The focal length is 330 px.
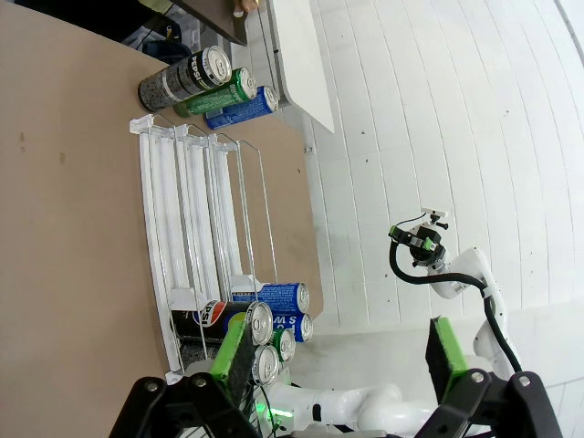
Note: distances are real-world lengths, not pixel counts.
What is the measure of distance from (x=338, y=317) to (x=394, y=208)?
75.6 cm

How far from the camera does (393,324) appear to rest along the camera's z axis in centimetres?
187.3

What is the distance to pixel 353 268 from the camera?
6.479 ft

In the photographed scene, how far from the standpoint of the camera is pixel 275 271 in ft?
2.470

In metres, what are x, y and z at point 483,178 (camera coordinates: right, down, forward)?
(1.098, -0.257, 1.670)

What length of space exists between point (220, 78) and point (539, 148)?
1.944m

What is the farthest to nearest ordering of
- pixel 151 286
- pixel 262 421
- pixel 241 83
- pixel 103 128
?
pixel 262 421
pixel 241 83
pixel 151 286
pixel 103 128

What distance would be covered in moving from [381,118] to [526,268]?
1.255 metres

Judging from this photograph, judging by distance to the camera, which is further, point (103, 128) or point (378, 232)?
point (378, 232)

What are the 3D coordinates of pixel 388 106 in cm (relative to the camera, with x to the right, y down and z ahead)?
(58.5, -70.6, 186.2)

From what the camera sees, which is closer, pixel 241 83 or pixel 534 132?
pixel 241 83

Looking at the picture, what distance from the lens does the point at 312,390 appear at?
0.926m

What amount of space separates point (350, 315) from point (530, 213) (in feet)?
4.134

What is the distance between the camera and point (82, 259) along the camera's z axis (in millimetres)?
325

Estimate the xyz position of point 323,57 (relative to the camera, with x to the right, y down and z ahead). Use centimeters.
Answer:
(21.2, -109.5, 199.4)

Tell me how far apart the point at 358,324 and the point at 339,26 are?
195.3 centimetres

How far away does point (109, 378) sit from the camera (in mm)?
326

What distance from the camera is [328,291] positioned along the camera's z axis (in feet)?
6.694

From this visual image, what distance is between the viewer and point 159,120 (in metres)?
0.469

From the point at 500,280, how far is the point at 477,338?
1.110 metres

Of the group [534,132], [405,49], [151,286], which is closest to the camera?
[151,286]

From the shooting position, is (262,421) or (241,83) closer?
(241,83)

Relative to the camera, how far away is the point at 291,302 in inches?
20.69
